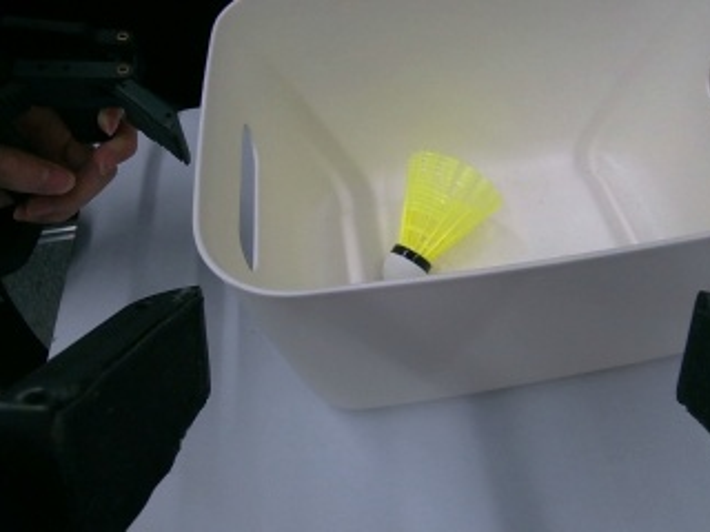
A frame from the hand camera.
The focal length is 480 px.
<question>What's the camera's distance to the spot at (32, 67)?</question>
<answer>About 23.0 centimetres.</answer>
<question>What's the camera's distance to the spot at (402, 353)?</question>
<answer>About 18.9 centimetres.</answer>
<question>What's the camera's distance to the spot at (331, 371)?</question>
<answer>About 20.4 centimetres.</answer>
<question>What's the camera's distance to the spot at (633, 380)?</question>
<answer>About 25.8 centimetres.</answer>
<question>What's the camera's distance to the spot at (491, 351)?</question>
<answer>About 19.8 centimetres.</answer>
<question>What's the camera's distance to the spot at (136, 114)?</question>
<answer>About 23.1 centimetres.</answer>
